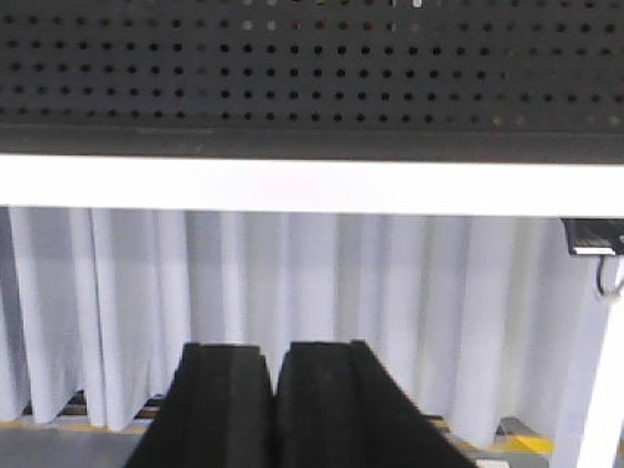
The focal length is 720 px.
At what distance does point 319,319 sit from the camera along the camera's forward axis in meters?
1.384

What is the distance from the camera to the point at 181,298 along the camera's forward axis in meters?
1.360

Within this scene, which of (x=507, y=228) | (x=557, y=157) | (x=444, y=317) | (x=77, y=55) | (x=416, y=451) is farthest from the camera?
(x=444, y=317)

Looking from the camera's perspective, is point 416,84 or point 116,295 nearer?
point 416,84

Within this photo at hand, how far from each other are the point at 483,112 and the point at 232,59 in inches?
6.98

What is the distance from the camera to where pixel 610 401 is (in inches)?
35.86

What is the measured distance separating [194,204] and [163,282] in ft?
2.862

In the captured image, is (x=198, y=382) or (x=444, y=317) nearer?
(x=198, y=382)

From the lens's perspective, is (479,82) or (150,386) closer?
(479,82)

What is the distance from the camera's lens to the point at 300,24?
478mm

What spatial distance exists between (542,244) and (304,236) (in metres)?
0.438

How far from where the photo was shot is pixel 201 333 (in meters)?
1.424

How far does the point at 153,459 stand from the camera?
0.285ft

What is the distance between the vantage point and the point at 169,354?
55.99 inches

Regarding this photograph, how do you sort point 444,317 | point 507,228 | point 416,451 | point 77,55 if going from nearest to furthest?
point 416,451
point 77,55
point 507,228
point 444,317

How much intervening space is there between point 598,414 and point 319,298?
1.856 ft

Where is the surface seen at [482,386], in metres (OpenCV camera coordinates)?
(0.326, 0.293, 1.439)

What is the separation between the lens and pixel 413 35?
484 mm

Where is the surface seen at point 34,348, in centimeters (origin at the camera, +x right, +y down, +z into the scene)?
(-53.4, 22.1, 139.0)

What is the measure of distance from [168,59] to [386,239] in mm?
881

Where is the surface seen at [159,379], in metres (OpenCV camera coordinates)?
(-0.315, 0.300, 1.501)

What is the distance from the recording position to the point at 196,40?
48.1 centimetres

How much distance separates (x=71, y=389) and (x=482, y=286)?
85.0 centimetres
